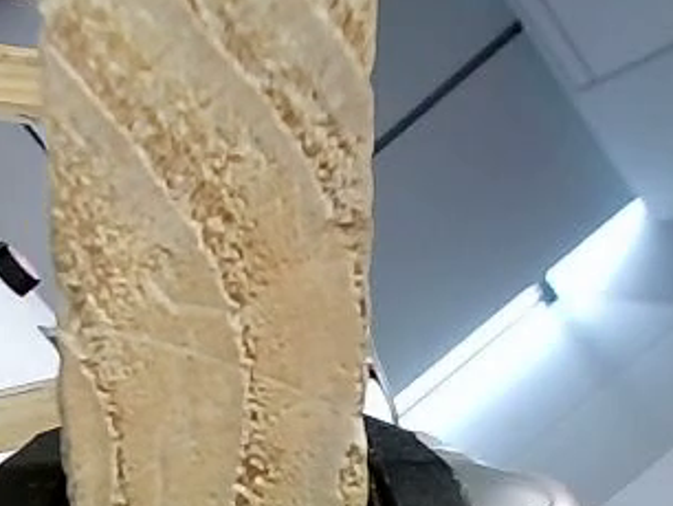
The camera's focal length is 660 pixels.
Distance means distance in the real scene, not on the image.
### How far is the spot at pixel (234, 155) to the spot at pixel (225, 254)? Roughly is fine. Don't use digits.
one centimetre

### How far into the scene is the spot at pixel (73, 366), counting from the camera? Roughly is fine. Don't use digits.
six centimetres

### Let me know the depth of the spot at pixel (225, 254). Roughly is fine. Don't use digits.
six centimetres

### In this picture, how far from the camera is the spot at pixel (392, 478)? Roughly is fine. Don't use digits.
seven centimetres

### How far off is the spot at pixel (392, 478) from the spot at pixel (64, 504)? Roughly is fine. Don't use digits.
three centimetres

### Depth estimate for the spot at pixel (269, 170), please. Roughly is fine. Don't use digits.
six centimetres

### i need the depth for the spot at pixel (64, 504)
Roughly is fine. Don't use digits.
six centimetres

